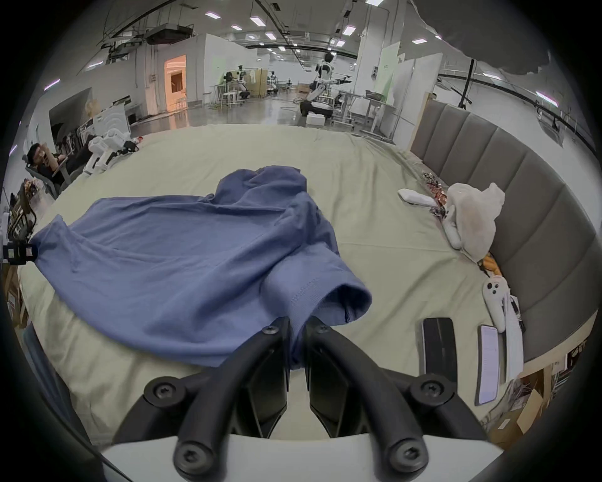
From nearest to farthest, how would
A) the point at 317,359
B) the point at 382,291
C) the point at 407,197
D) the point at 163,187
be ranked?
the point at 317,359 → the point at 382,291 → the point at 163,187 → the point at 407,197

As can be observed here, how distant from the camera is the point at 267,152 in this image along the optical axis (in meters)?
0.515

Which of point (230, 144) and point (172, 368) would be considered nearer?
point (172, 368)

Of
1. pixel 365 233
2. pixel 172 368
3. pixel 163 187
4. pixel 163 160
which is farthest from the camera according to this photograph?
pixel 163 160

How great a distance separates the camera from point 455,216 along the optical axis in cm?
34.4

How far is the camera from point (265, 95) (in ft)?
16.774

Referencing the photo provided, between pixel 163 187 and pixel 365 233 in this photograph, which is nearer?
pixel 365 233

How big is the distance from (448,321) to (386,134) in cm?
381.4

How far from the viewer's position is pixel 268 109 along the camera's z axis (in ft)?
11.862

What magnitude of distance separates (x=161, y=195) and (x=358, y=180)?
0.504 meters

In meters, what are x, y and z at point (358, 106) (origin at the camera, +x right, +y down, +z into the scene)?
(1.497, -3.563, 3.672)

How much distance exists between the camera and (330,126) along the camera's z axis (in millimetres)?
2870

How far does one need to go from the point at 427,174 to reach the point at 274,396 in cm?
83.2

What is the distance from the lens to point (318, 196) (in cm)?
37.6

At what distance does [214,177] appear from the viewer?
0.391 meters

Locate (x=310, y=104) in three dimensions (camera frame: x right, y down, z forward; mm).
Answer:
(179, -2777, 2945)

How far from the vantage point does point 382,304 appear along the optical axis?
231 mm

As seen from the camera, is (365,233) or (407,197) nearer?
(365,233)

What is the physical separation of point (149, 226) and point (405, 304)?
1.487 feet

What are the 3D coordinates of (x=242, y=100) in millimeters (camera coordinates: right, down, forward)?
(-1873, -4512, 4337)

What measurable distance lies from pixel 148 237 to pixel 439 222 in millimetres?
656

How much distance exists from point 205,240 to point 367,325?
0.863 ft

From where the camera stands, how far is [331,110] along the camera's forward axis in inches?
118.49
